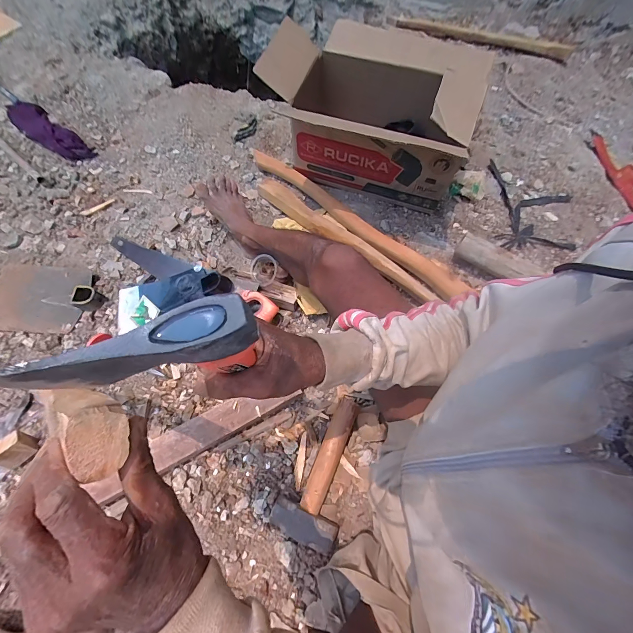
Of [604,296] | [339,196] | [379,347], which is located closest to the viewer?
[604,296]

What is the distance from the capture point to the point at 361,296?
1.497ft

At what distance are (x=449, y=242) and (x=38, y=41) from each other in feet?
5.46

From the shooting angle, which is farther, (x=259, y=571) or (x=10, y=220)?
(x=10, y=220)

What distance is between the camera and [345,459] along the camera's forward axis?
0.58m

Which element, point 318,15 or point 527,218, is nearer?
point 527,218

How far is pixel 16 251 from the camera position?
77.6cm

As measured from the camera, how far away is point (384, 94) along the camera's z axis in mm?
948

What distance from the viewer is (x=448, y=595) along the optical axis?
23.4cm

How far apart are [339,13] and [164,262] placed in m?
1.36

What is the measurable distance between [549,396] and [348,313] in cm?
19.5

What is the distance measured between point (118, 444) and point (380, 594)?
37.7 cm

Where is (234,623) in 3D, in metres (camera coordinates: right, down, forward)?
(-0.057, 0.210, 0.212)

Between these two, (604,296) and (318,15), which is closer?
(604,296)

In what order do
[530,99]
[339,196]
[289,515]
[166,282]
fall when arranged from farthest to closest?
[530,99] → [339,196] → [166,282] → [289,515]

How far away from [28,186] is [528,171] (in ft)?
5.11

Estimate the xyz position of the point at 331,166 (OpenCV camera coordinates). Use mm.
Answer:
(39, -403, 833)

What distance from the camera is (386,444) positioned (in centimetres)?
55.2

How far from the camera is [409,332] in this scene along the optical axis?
35.7 cm

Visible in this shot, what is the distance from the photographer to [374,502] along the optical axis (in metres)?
0.49

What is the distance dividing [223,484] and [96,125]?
111.7 centimetres

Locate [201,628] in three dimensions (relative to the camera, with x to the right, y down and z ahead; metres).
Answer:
(-0.074, 0.201, 0.199)

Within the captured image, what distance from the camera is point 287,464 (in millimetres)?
584
